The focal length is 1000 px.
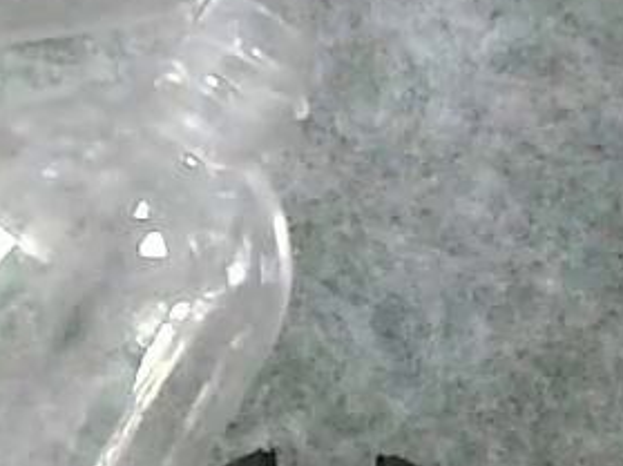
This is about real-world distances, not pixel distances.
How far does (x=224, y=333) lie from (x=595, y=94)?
63mm

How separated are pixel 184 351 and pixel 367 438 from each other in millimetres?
28

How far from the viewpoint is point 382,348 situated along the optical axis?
0.138 m

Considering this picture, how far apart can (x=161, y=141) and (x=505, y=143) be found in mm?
48

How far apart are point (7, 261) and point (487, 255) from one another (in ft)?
0.216

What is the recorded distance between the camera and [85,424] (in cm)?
13.6

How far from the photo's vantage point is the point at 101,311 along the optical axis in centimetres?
13.8

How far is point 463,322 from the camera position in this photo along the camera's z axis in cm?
13.9

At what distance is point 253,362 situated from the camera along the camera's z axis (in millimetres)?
137

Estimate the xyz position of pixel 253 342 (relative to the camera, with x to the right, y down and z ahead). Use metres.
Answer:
(-0.008, 0.015, 0.138)

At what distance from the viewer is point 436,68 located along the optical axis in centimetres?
14.5

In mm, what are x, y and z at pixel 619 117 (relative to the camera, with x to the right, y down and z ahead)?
(44, -17, 144)

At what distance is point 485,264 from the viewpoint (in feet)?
0.460

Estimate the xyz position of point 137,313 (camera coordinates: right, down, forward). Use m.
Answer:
(-0.024, 0.011, 0.139)

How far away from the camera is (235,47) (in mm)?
146

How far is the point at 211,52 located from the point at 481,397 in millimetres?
62

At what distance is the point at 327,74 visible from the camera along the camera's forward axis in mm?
145
